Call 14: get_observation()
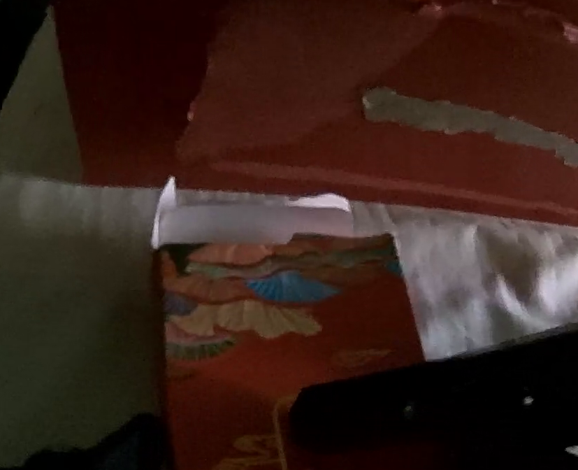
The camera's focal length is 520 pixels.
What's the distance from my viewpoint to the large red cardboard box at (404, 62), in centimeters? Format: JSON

{"result_cm": 17.3}

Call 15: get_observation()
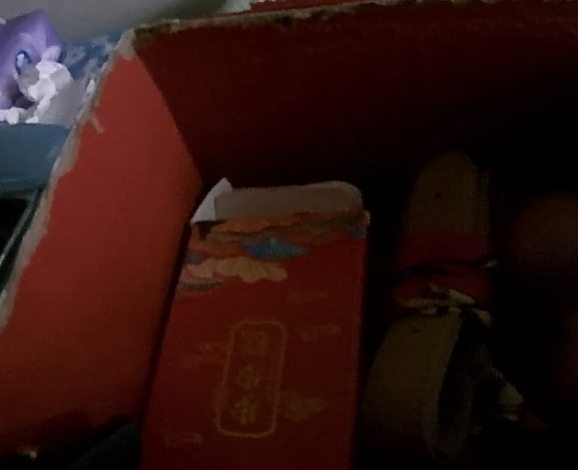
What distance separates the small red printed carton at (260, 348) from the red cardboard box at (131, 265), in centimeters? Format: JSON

{"result_cm": 5.9}

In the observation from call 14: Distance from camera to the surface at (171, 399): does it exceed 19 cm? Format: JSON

{"result": false}

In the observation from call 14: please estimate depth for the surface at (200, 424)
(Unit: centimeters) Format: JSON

{"result_cm": 13.6}

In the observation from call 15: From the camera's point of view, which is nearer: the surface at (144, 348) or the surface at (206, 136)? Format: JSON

{"result": "surface at (144, 348)"}

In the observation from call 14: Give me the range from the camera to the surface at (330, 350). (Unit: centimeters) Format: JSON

{"result_cm": 15.5}

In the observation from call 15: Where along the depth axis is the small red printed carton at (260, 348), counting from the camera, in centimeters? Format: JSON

{"result_cm": 19.5}

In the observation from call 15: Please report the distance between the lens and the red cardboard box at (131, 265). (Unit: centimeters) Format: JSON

{"result_cm": 19.0}

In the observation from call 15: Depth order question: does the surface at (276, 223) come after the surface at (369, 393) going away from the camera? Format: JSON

{"result": true}

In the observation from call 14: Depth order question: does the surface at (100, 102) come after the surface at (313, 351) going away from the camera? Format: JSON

{"result": true}

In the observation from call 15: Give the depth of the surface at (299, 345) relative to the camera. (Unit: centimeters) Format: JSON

{"result_cm": 19.2}

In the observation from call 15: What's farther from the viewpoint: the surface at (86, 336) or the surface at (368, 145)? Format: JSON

{"result": "surface at (368, 145)"}

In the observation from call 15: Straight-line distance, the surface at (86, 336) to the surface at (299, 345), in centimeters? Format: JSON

{"result_cm": 7.9}

